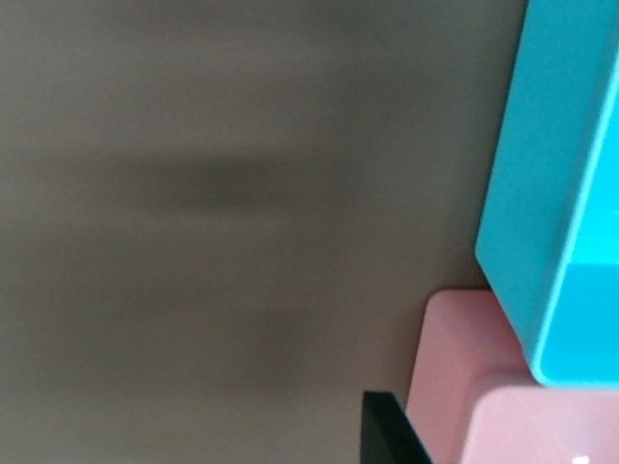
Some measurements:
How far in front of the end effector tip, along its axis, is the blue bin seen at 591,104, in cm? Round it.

The fingertips would draw even with the blue bin seen at 591,104 after a forward move of 11 centimetres.

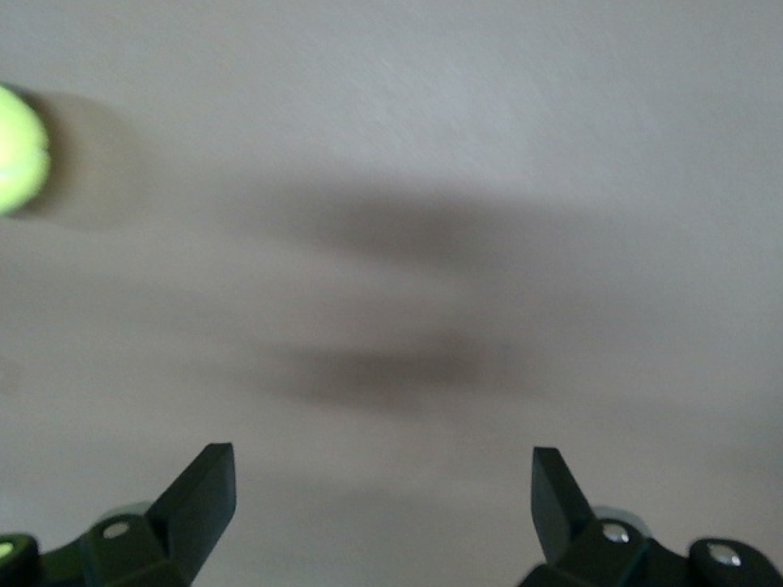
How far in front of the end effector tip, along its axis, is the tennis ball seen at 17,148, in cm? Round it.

The fingertips would draw even with the tennis ball seen at 17,148 after a forward move of 9 centimetres.

